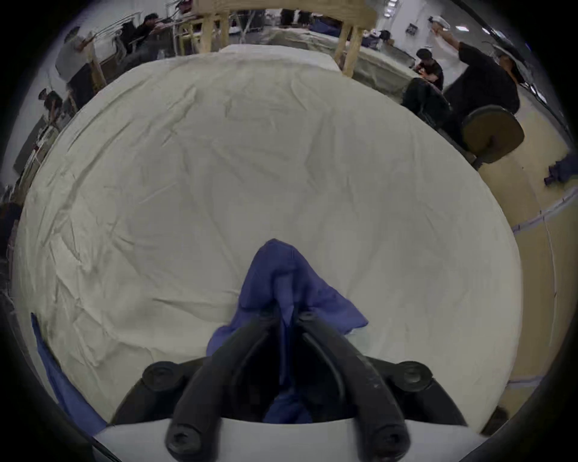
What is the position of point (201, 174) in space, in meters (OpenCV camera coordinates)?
(-0.080, -0.051, 0.137)

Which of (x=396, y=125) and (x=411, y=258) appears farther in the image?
(x=396, y=125)

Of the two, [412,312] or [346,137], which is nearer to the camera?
[412,312]

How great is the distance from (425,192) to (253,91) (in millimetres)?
288

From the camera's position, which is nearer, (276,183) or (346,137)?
(276,183)

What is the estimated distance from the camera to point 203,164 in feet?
0.461

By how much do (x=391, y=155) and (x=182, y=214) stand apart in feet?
0.832

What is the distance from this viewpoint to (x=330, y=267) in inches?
5.00

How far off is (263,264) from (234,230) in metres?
0.034

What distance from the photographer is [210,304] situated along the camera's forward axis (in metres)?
0.105

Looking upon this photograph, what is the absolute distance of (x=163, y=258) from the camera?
0.359 ft

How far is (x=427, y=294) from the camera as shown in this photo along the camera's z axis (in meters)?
0.131

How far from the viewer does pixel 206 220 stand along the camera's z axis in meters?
0.124

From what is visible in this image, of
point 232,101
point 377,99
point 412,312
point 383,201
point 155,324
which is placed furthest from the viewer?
point 377,99

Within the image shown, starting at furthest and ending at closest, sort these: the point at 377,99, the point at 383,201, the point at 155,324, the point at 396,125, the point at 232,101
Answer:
the point at 377,99 → the point at 396,125 → the point at 232,101 → the point at 383,201 → the point at 155,324

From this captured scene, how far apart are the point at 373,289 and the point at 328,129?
0.607ft

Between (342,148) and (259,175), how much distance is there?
0.339ft

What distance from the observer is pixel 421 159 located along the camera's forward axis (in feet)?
0.692

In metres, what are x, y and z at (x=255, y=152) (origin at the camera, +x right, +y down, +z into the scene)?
(-0.033, -0.077, 0.153)

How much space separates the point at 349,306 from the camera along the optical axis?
0.119 meters

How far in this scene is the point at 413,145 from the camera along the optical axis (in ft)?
0.727

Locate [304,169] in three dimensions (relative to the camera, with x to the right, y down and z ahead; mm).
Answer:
(14, -59, 155)

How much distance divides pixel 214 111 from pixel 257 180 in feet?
0.432
